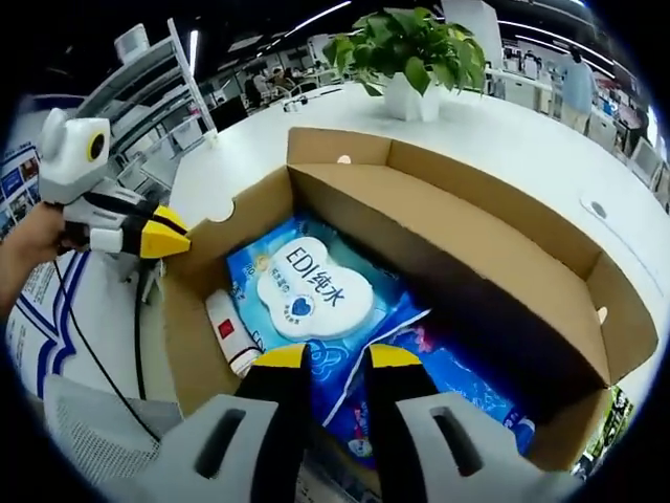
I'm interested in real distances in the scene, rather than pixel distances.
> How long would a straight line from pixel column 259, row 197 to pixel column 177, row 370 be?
Straight line: 16.0 centimetres.
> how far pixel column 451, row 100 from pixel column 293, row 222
About 72.3 centimetres apart.
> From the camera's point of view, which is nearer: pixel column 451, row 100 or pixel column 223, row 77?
The nearer one is pixel column 451, row 100.
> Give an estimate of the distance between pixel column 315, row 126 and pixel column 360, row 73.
20.1 centimetres
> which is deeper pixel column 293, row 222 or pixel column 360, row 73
It's pixel column 360, row 73.
